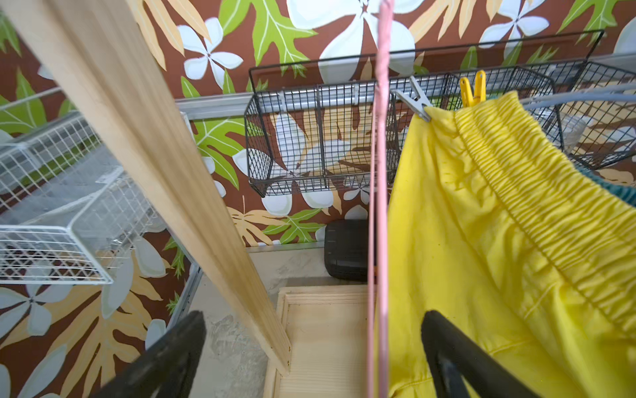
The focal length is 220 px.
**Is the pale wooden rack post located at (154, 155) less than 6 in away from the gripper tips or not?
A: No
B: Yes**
B: Yes

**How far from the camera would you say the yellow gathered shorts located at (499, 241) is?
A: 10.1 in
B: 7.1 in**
B: 7.1 in

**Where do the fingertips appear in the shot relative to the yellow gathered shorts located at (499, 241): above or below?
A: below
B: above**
A: below

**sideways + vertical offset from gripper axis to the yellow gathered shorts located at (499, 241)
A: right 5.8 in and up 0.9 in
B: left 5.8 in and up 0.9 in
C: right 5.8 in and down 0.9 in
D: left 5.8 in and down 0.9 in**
C: right 5.8 in and down 0.9 in

